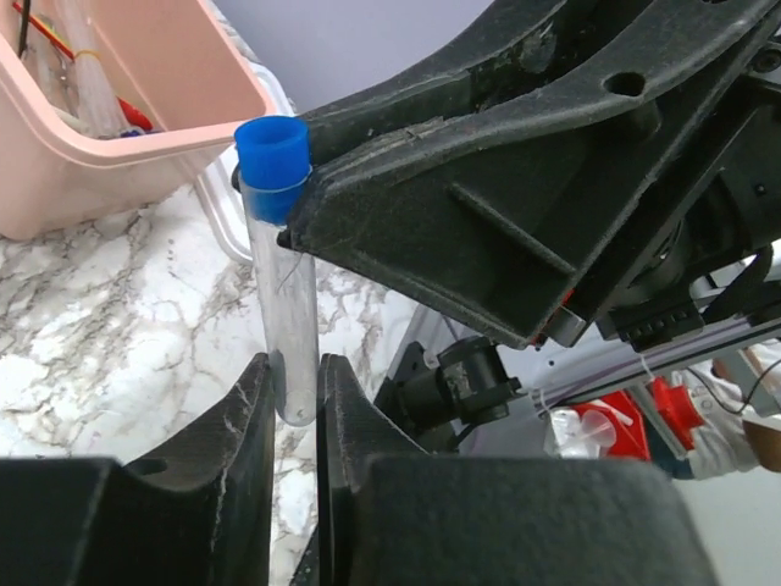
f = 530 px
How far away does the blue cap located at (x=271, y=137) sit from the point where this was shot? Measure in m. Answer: Approximately 0.09 meters.
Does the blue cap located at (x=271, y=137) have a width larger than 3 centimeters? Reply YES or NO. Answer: NO.
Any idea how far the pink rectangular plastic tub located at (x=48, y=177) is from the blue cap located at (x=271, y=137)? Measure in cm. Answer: Approximately 28 centimeters.
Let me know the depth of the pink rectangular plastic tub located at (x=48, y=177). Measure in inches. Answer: Approximately 12 inches.
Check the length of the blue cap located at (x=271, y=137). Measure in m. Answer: Approximately 0.02 meters.
